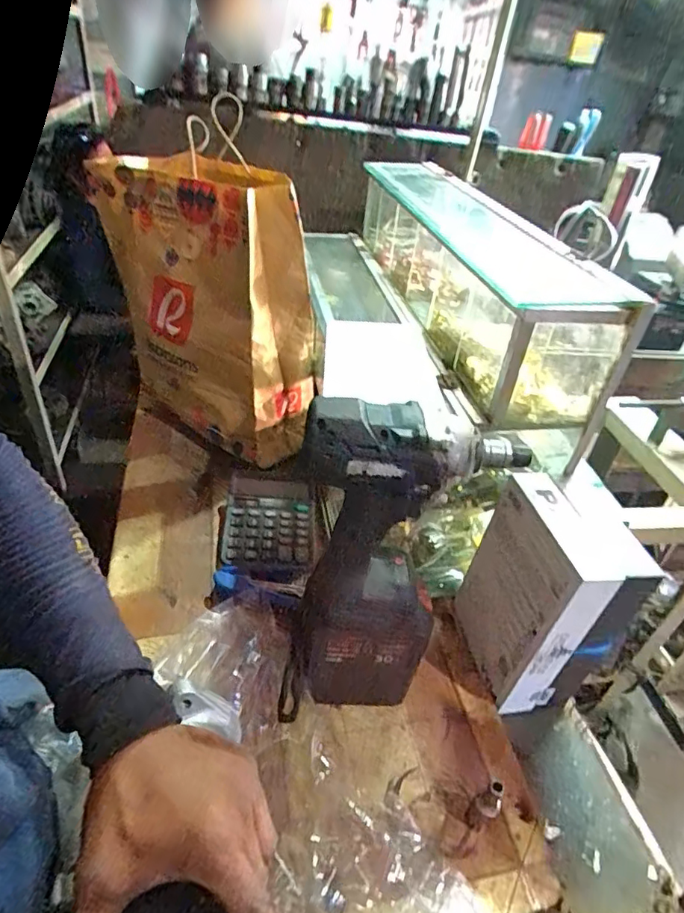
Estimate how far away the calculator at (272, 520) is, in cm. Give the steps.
Edges: (220, 525), (314, 525)
Real size parallel to the image plane ≈ 12.5 cm
Apparent size = 314 - 220 = 94 px
Focal length ≈ 530 px
Distance from the camera = focal length × real size / apparent size = 530 × 12.5 / 94 = 70.5 cm
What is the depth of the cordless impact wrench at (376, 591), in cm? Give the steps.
Edges: (391, 402), (391, 707)
Real size parallel to the image plane ≈ 26.0 cm
Apparent size = 707 - 402 = 305 px
Distance from the camera = focal length × real size / apparent size = 530 × 26.0 / 305 = 45.2 cm
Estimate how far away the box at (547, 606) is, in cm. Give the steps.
Edges: (530, 472), (530, 712)
Real size parallel to the image plane ≈ 24.4 cm
Apparent size = 712 - 472 = 240 px
Distance from the camera = focal length × real size / apparent size = 530 × 24.4 / 240 = 53.9 cm
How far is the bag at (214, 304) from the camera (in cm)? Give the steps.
Edges: (187, 116), (276, 464)
Real size parallel to the image plane ≈ 53.2 cm
Apparent size = √((276 - 187)² + (464 - 116)²) = 359 px
Distance from the camera = focal length × real size / apparent size = 530 × 53.2 / 359 = 78.5 cm
